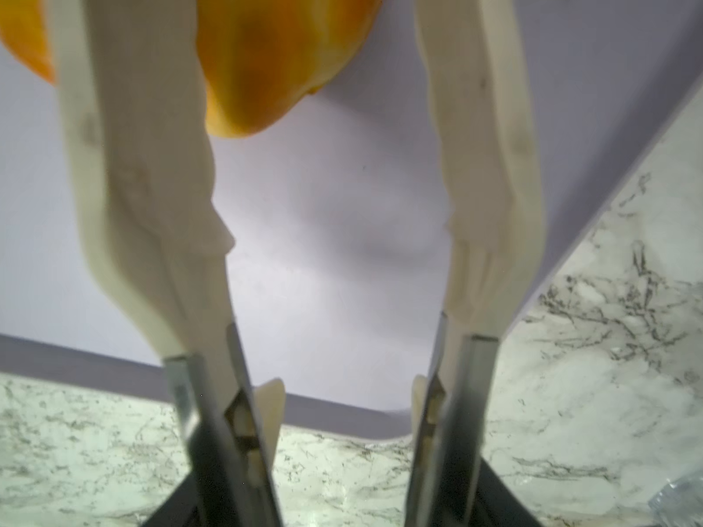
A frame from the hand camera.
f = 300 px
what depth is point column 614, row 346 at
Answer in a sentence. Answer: From the viewpoint of this photo, point column 614, row 346 is 16 cm away.
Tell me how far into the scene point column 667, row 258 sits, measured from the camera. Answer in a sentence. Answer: The picture puts point column 667, row 258 at a depth of 14 cm.
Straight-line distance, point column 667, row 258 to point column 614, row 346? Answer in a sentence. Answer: Point column 667, row 258 and point column 614, row 346 sit about 5 cm from each other.
